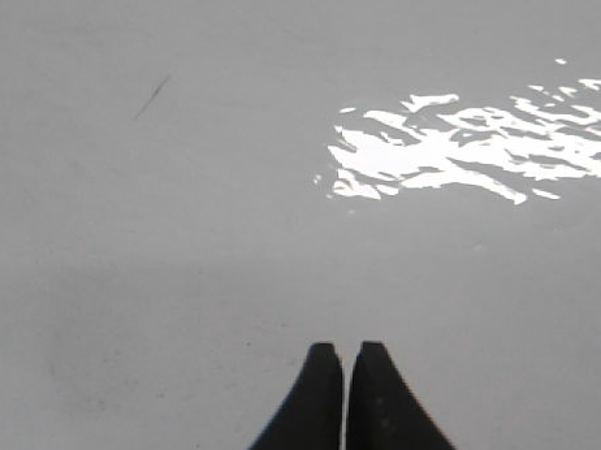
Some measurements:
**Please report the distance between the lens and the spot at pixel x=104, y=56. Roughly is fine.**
220 millimetres, roughly.

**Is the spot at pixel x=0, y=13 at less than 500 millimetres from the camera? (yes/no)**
Yes.

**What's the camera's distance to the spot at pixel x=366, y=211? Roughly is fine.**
Depth: 200 millimetres.

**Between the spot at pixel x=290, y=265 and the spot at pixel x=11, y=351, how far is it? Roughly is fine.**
Around 85 millimetres.

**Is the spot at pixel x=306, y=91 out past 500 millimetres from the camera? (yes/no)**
No.

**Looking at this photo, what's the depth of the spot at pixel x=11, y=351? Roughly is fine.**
The camera is 196 millimetres from the spot at pixel x=11, y=351.

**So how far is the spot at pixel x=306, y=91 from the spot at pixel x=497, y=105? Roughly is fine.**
Roughly 63 millimetres in a straight line.

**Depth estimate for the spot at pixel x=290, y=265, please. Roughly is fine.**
Estimated at 197 millimetres.

